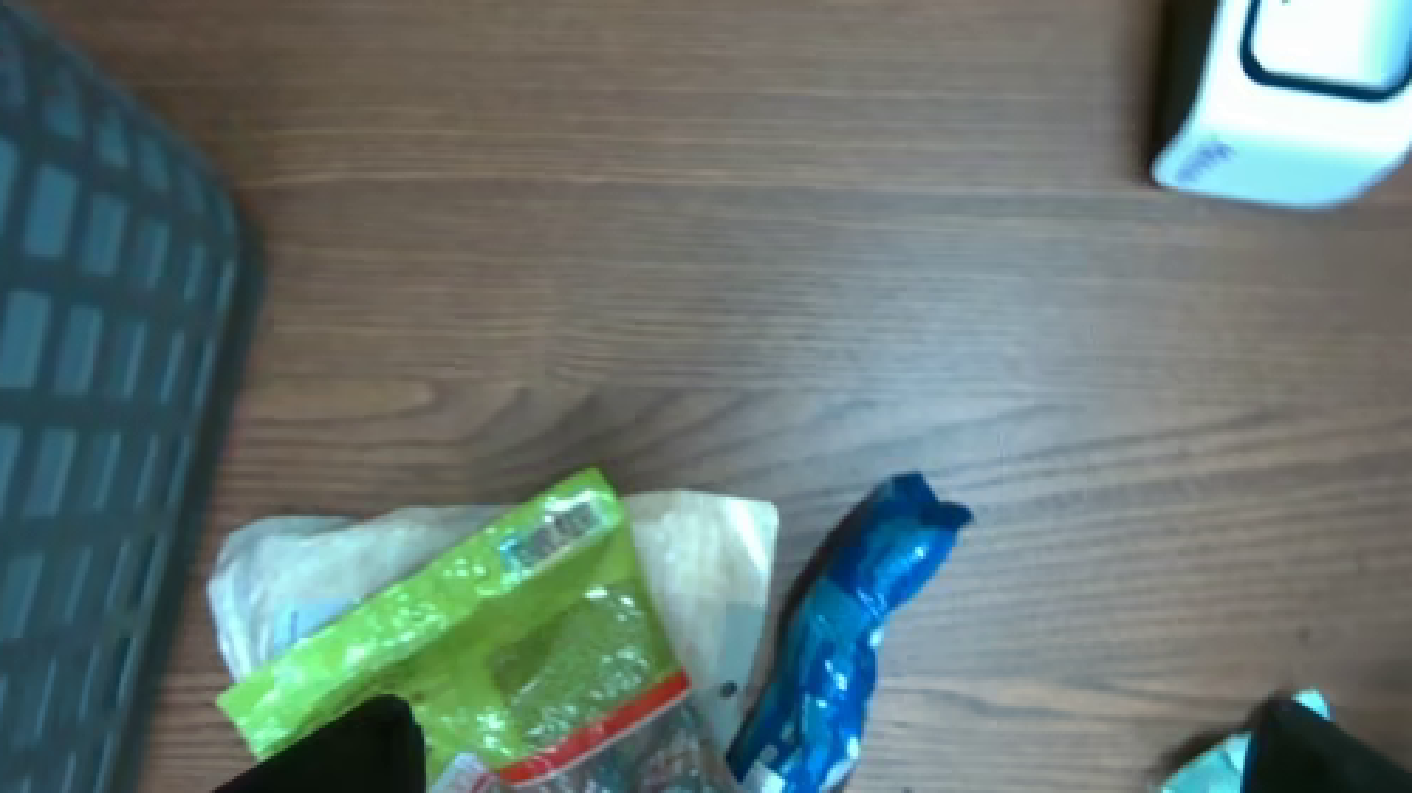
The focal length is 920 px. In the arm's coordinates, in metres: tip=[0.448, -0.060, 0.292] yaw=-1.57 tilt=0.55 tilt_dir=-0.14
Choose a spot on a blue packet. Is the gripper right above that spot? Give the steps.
Blue packet: pixel (794, 757)
Spot straight below the gripper: (759, 564)
Offset right in the picture ≈ 0.014 m
Offset up in the picture ≈ -0.071 m
Picture right, in the arm's axes = (cos(yaw), sin(yaw)) = (cos(-1.57), sin(-1.57)) = (0.001, -1.000)
Picture up, in the arm's axes = (-sin(yaw), cos(yaw)) = (1.000, 0.001)
Move = offset right * picture right + offset up * picture up = 0.014 * (0.001, -1.000) + (-0.071) * (1.000, 0.001) = (-0.071, -0.014) m
Target = tip + move = (0.448, -0.060) + (-0.071, -0.014) = (0.377, -0.074) m
Length of the move = sqrt((-0.071)^2 + (-0.014)^2) = 0.072 m
Lined up (within 0.02 m)? 0.072 >= 0.02, so no
